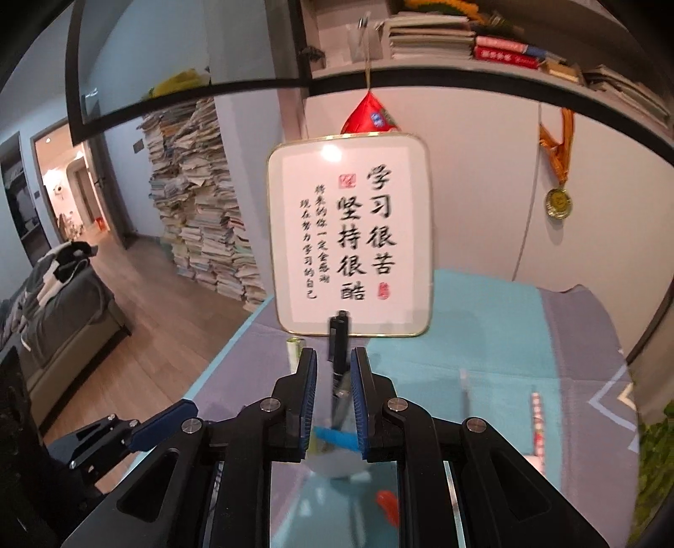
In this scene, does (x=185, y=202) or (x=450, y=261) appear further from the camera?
(x=185, y=202)

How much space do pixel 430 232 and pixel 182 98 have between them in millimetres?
415

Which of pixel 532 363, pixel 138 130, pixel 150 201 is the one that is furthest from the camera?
pixel 150 201

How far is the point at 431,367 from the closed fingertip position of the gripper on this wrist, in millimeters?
185

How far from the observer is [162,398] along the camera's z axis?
81.5 cm

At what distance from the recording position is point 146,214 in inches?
79.81

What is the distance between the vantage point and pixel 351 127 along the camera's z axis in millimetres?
418

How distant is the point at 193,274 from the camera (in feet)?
4.647

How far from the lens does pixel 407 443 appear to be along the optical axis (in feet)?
0.198

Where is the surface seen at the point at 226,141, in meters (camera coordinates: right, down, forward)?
(-0.302, -0.407, 0.595)

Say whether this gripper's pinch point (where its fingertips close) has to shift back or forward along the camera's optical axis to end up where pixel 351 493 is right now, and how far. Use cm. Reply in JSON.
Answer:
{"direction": "forward", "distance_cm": 4.5}

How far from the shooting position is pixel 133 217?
226.0cm

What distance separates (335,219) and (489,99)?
0.402 m

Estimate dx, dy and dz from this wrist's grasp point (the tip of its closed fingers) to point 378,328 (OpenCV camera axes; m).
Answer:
(0.052, 0.012, 0.182)

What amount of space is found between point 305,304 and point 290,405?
0.803 feet

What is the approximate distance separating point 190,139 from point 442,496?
1125 mm

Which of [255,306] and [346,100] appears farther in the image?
[255,306]

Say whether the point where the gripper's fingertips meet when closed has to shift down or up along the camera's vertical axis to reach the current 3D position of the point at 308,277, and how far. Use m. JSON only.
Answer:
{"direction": "up", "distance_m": 0.049}

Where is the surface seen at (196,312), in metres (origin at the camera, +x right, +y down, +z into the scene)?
(-0.724, 0.130, 1.221)

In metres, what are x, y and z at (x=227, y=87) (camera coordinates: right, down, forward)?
(-0.187, -0.347, 0.322)

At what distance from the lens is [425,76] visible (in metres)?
0.371

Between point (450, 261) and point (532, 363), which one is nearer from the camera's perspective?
point (532, 363)

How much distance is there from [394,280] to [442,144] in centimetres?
34.4

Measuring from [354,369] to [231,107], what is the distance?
27.83 inches

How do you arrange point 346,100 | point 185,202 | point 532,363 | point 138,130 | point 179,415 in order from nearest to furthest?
point 179,415 < point 532,363 < point 346,100 < point 185,202 < point 138,130

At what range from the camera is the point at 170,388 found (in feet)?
2.800

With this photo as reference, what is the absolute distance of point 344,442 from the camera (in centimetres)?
12.7
